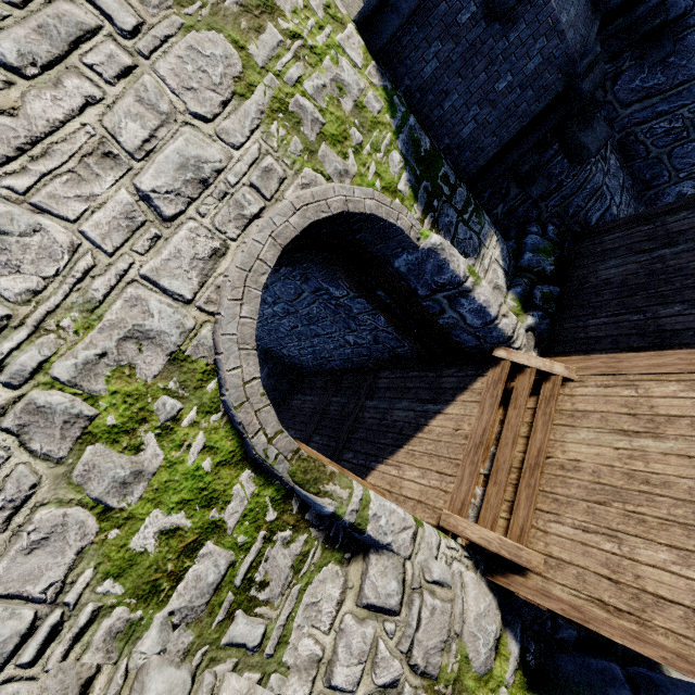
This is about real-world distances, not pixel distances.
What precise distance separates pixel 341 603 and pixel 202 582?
134cm

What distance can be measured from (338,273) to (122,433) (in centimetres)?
355

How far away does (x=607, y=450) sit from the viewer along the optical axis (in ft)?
13.3

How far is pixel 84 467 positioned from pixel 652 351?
5.98 metres

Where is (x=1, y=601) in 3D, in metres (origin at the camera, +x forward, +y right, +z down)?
(2.03, -2.02, 1.48)

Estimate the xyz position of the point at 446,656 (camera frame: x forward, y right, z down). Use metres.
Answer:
(3.53, 1.01, 3.14)

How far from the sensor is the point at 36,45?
235 centimetres

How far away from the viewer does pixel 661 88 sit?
6.30m

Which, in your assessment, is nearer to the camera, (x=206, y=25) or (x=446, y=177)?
(x=206, y=25)

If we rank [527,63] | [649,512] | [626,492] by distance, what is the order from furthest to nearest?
1. [527,63]
2. [626,492]
3. [649,512]

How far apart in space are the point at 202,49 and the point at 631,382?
581cm

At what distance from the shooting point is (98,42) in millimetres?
2566

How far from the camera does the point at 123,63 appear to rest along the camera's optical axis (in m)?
2.65

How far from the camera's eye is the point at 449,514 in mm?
4238

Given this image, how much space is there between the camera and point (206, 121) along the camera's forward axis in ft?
9.82

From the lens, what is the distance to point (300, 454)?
314cm

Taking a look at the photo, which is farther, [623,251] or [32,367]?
[623,251]

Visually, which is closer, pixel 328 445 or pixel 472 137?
pixel 472 137

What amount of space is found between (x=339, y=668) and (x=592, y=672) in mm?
3136

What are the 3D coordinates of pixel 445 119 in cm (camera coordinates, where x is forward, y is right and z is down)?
(504, 142, -330)

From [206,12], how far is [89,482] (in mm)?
3973

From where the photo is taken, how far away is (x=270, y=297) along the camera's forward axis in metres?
7.89

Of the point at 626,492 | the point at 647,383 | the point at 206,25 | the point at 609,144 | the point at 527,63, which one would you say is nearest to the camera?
the point at 206,25
